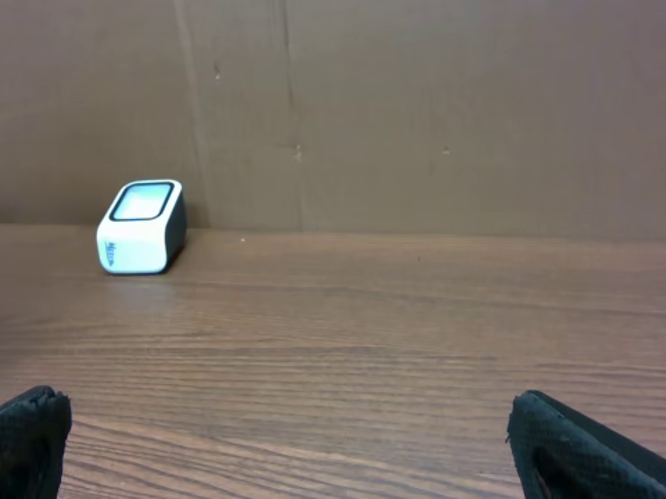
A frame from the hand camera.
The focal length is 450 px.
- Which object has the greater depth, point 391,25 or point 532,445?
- point 391,25
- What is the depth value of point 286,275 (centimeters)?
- 53.3 cm
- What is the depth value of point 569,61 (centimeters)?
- 51.0 cm
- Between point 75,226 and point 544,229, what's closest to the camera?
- point 544,229
